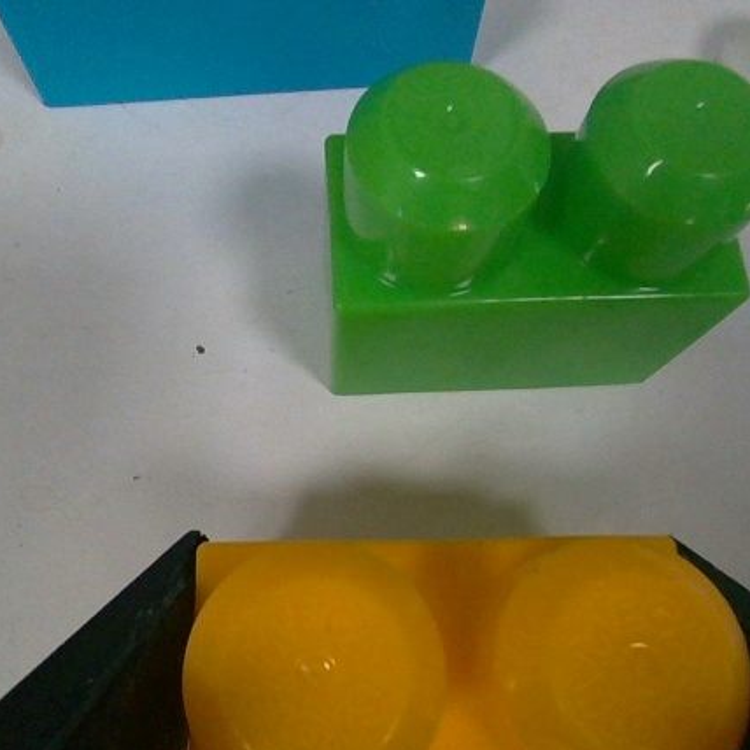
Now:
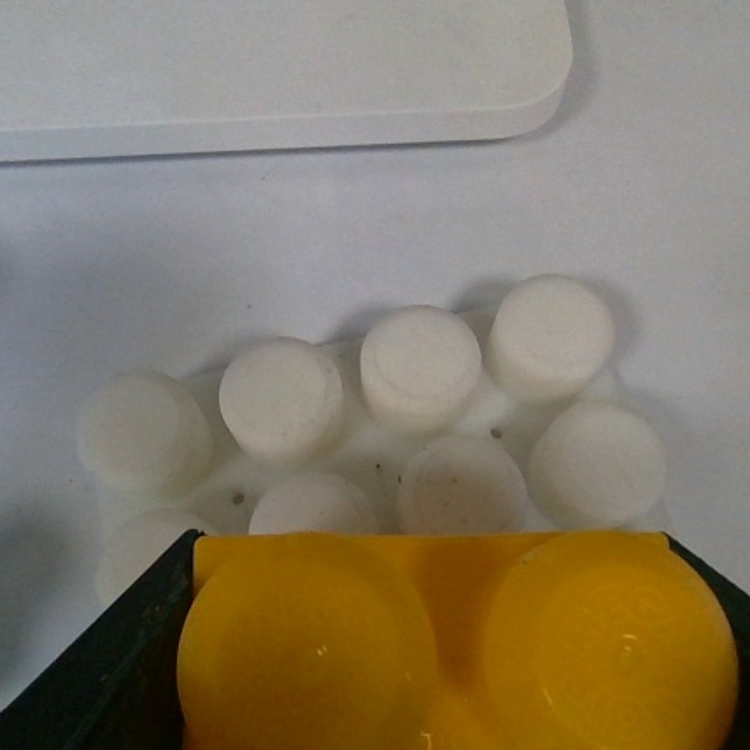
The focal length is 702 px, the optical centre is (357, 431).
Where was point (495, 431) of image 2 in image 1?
out of view
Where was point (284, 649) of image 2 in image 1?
moved
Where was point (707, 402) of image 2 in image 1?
out of view
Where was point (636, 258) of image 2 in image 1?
out of view
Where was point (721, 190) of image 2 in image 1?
out of view
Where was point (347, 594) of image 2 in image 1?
moved
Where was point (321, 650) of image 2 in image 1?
moved
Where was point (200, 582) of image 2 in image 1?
on the gripper
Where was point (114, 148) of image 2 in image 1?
out of view
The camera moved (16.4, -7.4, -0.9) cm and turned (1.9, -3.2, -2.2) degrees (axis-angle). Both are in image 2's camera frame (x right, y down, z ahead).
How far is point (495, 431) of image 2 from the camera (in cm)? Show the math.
Same point in image 1: out of view, so can't triangulate
Depth by eye ≈ 16.0 cm
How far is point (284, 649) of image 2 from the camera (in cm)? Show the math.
Same point in image 1: it moved, so can't triangulate
Depth by eye ≈ 6.8 cm
